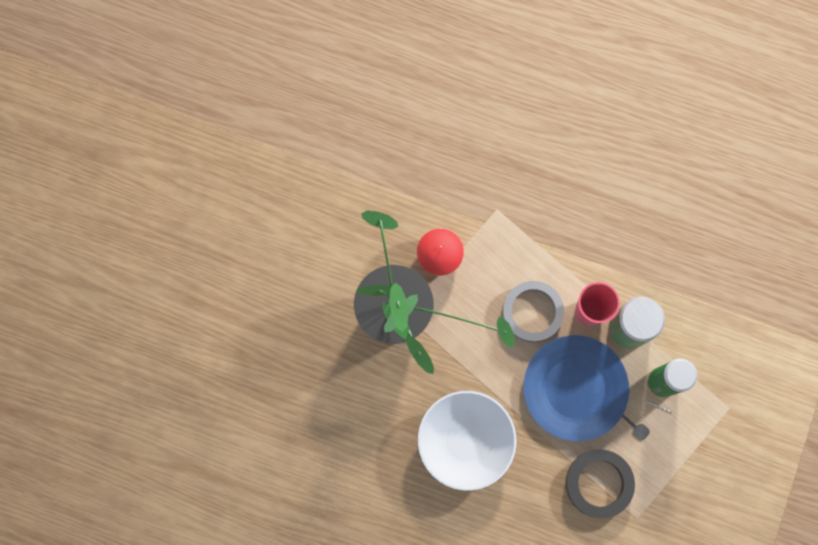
Distance of the spot at pixel (595, 345) from the lens in meters? Answer in JSON. Answer: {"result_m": 1.91}
Distance of the can located at (636, 323) from the lens in meters? Answer in JSON. Answer: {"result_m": 1.82}
Distance of the spot at pixel (439, 261) from the lens in meters? Answer in JSON. Answer: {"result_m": 1.88}
Distance of the spot at pixel (538, 378) from the lens in meters? Answer in JSON. Answer: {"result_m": 1.90}
